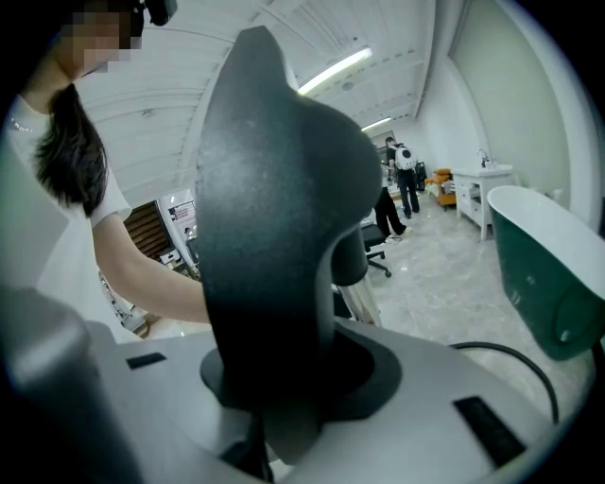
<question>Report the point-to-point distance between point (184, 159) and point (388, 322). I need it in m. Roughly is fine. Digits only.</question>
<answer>3.9</answer>
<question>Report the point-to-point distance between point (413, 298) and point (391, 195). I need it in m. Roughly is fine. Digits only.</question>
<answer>2.7</answer>
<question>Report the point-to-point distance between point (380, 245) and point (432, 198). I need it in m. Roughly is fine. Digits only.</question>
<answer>2.6</answer>
